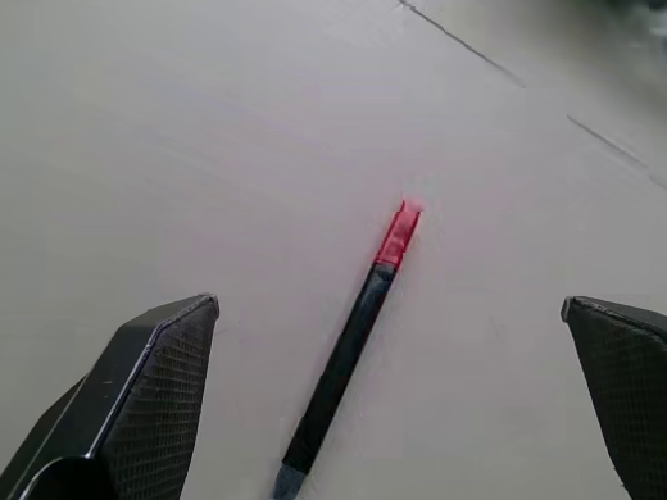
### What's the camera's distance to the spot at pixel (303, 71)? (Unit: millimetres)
236 mm

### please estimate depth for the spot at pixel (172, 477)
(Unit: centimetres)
7.3 cm

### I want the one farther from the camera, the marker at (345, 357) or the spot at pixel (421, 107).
the spot at pixel (421, 107)

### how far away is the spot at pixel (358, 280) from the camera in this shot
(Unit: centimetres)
20.0 cm

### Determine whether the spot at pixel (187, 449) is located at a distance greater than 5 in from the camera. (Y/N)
N

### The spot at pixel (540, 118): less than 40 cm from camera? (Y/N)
Y

